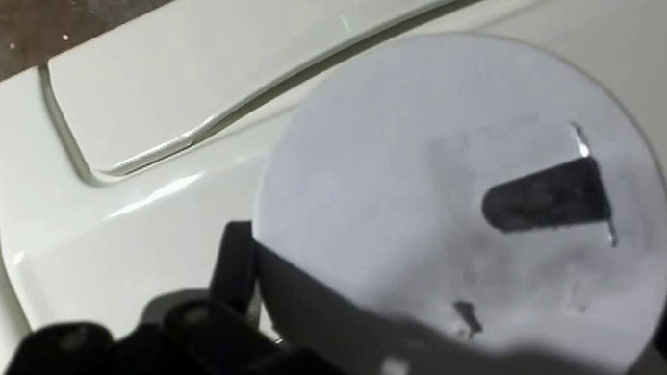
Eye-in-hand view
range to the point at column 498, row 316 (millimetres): 145
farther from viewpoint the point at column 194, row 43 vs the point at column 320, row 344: point at column 194, row 43
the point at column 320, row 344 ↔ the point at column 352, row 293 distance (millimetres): 12
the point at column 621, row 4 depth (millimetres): 477
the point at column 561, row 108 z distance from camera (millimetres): 150
